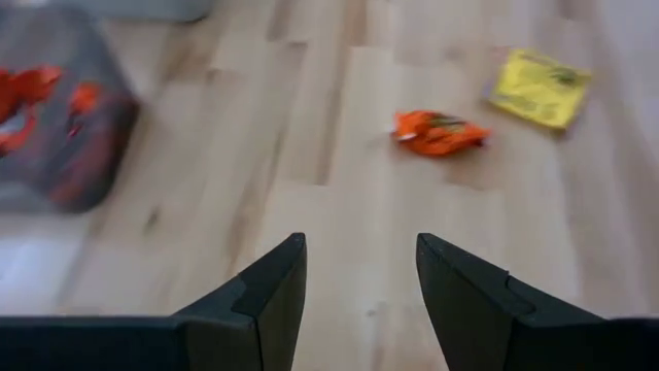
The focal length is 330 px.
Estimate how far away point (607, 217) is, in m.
0.240
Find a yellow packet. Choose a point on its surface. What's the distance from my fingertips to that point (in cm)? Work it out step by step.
Where the fingertips would meet: pixel (363, 247), depth: about 11.0 cm
Yellow packet: pixel (541, 88), depth: about 28.5 cm
Ahead = object depth - fingertip depth = 28.5 - 11.0 = 17.5 cm
Right of the fingertips: about 17.0 cm
Down from the fingertips: about -10.6 cm
Total distance = sqrt(ahead^2 + right^2 + down^2) = sqrt(17.5^2 + 17.0^2 + (-10.6)^2) = 26.6 cm
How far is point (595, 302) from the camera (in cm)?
21.6
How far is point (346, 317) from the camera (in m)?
0.217
